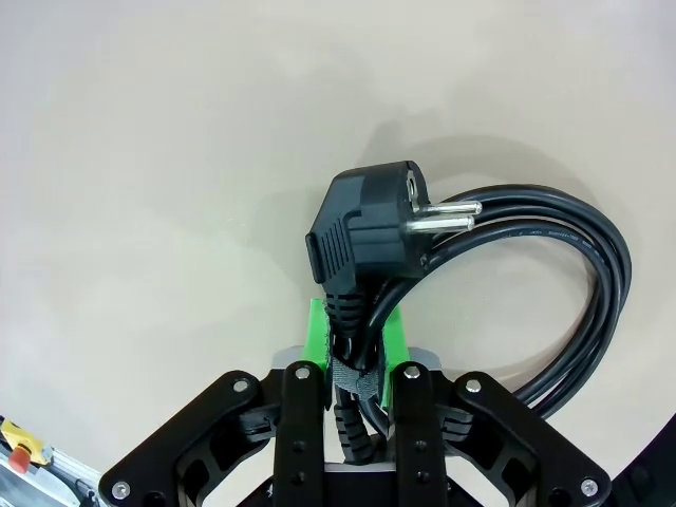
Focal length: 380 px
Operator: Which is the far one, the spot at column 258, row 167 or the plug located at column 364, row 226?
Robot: the spot at column 258, row 167
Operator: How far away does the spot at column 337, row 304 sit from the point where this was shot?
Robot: 5.1 inches
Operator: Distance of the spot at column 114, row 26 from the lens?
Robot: 4.9 inches
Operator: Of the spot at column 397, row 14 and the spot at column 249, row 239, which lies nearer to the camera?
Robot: the spot at column 397, row 14
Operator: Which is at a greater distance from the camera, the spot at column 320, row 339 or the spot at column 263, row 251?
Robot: the spot at column 263, row 251
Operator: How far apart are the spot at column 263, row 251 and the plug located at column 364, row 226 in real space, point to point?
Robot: 2.7 inches
